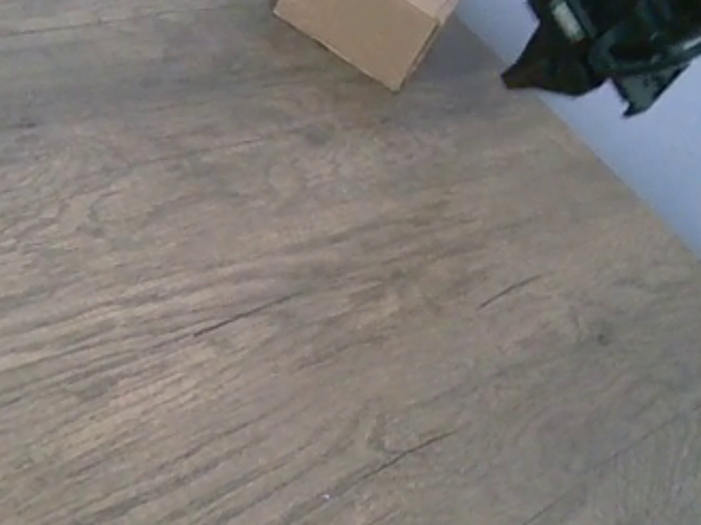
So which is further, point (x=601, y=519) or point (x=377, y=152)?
Point (x=377, y=152)

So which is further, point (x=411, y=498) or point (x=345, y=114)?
Point (x=345, y=114)

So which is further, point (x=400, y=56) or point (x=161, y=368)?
Point (x=400, y=56)

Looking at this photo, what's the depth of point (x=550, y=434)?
About 47.7 cm

